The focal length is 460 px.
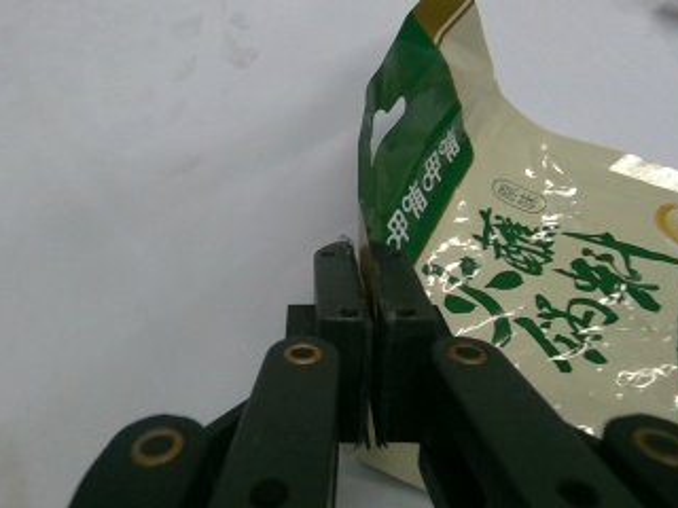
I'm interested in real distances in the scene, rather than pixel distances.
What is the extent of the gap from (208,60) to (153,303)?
0.333ft

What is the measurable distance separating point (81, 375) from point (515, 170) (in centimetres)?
14.5

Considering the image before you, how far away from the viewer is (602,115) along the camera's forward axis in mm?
173

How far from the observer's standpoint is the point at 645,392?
0.390 ft

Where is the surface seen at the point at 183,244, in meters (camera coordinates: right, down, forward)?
(-0.047, -0.003, 0.135)

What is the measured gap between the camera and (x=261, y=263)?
5.26 inches

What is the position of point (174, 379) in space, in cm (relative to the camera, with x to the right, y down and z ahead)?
(-4.2, 3.2, 11.5)

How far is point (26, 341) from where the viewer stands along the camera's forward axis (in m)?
0.12

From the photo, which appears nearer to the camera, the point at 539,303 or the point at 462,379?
the point at 462,379

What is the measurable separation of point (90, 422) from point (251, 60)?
0.450ft

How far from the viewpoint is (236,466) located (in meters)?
0.05

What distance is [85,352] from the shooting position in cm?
11.7

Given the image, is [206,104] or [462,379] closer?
[462,379]

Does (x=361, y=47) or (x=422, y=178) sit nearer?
(x=422, y=178)

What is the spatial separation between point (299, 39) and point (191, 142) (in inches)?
2.61

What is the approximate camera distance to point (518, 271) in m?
0.13

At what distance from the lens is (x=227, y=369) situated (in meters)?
0.12

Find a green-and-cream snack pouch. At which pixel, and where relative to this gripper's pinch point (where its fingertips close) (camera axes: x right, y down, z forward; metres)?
(541, 255), offset (0.056, -0.007, 0.023)
